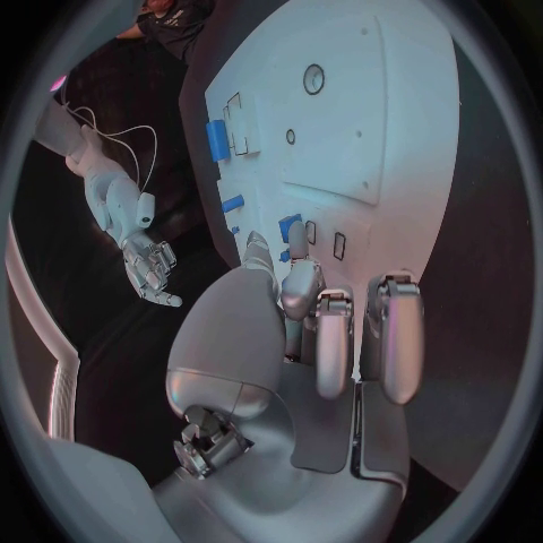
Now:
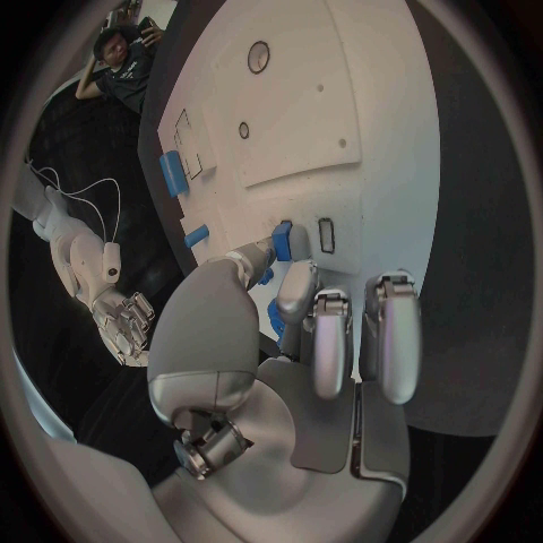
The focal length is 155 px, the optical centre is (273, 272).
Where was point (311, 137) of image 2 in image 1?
[343, 169]
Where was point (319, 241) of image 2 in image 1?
[333, 247]
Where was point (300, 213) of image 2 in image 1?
[322, 221]
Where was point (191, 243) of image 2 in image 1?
[226, 210]
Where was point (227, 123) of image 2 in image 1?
[277, 123]
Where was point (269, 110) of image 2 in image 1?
[314, 131]
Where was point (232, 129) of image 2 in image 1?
[280, 130]
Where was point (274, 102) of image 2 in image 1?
[319, 126]
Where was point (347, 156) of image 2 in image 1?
[367, 196]
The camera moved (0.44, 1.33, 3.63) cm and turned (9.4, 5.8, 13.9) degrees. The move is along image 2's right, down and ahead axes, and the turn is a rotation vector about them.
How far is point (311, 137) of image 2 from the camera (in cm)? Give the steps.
Match in image 1: (343, 169)
Lens distortion: too large to triangulate
Depth by eye ≈ 8.6 cm
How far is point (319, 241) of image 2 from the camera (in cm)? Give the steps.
Match in image 1: (333, 247)
Lens distortion: too large to triangulate
Depth by eye ≈ 12.3 cm
